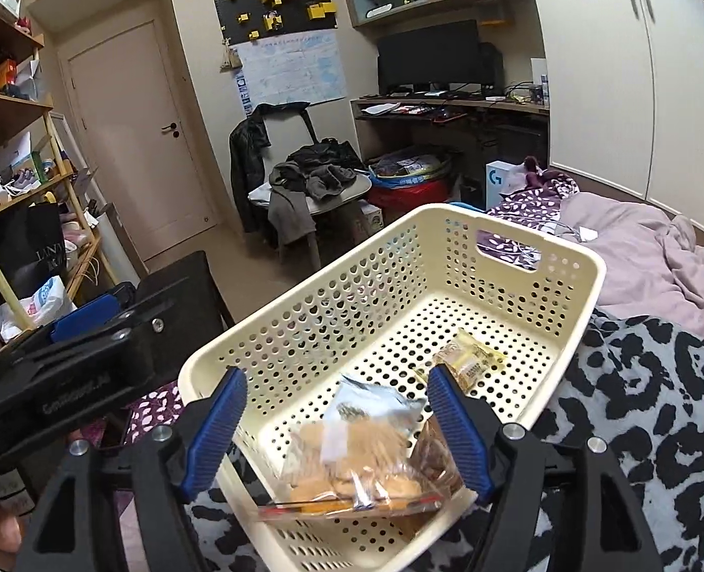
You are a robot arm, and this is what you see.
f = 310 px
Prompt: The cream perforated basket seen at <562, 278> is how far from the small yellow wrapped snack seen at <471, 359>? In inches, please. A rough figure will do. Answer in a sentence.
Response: Measured in 3D, the distance from the small yellow wrapped snack seen at <471, 359> to the cream perforated basket seen at <562, 278> is 4 in.

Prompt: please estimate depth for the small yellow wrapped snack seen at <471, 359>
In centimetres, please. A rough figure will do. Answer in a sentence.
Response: The distance from the camera to the small yellow wrapped snack seen at <471, 359> is 24 cm.

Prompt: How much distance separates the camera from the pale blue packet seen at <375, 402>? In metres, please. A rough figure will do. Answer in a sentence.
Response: In this image, the depth of the pale blue packet seen at <375, 402> is roughly 0.22 m.

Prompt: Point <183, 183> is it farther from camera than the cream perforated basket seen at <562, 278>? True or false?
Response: true

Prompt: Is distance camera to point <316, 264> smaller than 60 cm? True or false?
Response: false

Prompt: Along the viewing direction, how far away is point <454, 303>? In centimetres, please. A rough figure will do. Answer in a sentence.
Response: From where the picture was taken, point <454, 303> is about 33 cm away.

